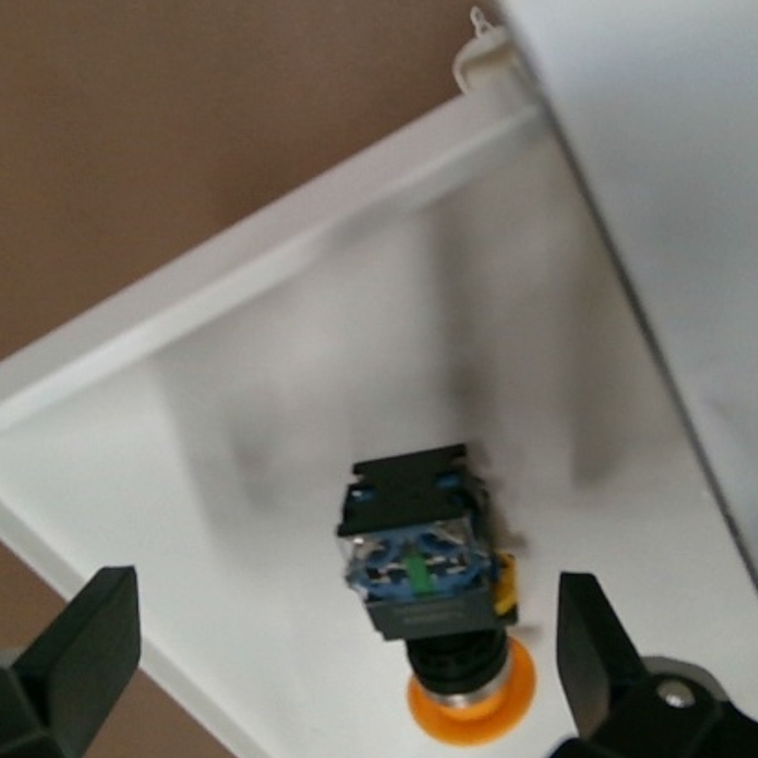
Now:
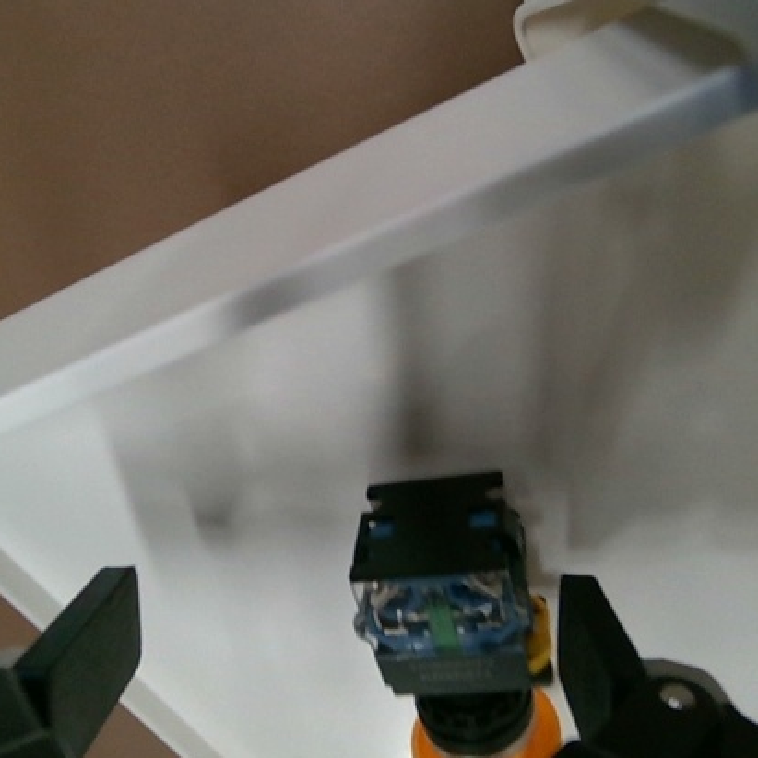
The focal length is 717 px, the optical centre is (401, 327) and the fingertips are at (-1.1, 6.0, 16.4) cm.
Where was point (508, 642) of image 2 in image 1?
[474, 584]
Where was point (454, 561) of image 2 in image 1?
[422, 514]
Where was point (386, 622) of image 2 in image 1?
[371, 573]
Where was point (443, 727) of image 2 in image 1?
[428, 668]
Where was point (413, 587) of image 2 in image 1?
[390, 539]
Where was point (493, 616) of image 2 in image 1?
[459, 562]
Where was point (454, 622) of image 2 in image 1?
[427, 569]
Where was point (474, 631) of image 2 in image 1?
[445, 576]
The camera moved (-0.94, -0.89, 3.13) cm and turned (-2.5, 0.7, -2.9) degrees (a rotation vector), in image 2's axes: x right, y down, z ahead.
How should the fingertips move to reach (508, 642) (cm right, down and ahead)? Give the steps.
Match in image 1: (474, 584)
Lens distortion: small
Corrected for the turn = (474, 584) rotated by (2.5, -0.7, 2.9) degrees = (452, 552)
Disparity in y = 552 - 642 = -90 px
Pixels from centre = 552 - 327 = 225 px
Depth = (focal length × move down - pixels from centre × move ahead) / disparity = (717 × (-0.89) - 225 × 3.13) / (-90) = (-638.13 - 704.25) / (-90) = -1342.38 / (-90) = 14.9 cm
Right of the camera = (x - centre x) × depth / focal length = (508 - 401) × 14.9 / 717 = 2.2 cm
Down from the camera = (y - centre y) × depth / focal length = (642 - 327) × 14.9 / 717 = 6.5 cm
Offset = (right, down, depth) - fingertips = (2.2, 6.5, 14.9) - (-1.1, 6.0, 16.4) = (3.3, 0.5, -1.5) cm
Between the fingers? maybe
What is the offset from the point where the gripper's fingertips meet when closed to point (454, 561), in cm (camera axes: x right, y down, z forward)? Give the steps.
Match in image 1: (422, 514)
Lens distortion: small
Corrected for the turn = (422, 514) rotated by (2.5, -0.7, 2.9) degrees = (404, 482)
Disparity in y = 482 - 561 = -79 px
Pixels from centre = 482 - 327 = 155 px
Depth = (focal length × move down - pixels from centre × move ahead) / disparity = (717 × (-0.89) - 155 × 3.13) / (-79) = (-638.13 - 485.15) / (-79) = -1123.28 / (-79) = 14.2 cm
Right of the camera = (x - centre x) × depth / focal length = (454 - 401) × 14.2 / 717 = 1.0 cm
Down from the camera = (y - centre y) × depth / focal length = (561 - 327) × 14.2 / 717 = 4.6 cm
Offset = (right, down, depth) - fingertips = (1.0, 4.6, 14.2) - (-1.1, 6.0, 16.4) = (2.1, -1.4, -2.2) cm
Between the fingers? maybe
